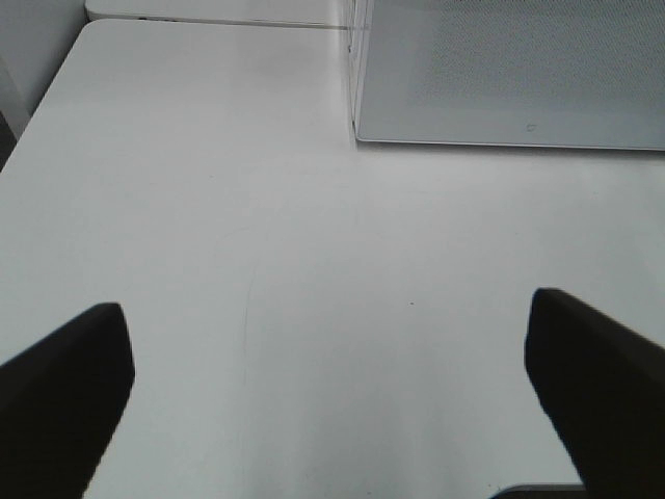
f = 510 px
> Tell me whether pixel (595, 391) is closer to the camera than pixel (179, 299).
[A] Yes
[B] No
A
> At what distance from the camera does pixel (313, 186) appear?
[A] 81.8 cm
[B] 50.5 cm
[C] 132.6 cm
[D] 214.9 cm
B
> Give an estimate of the distance between pixel (338, 213) and pixel (144, 313).
[A] 19.0 cm
[B] 8.7 cm
A
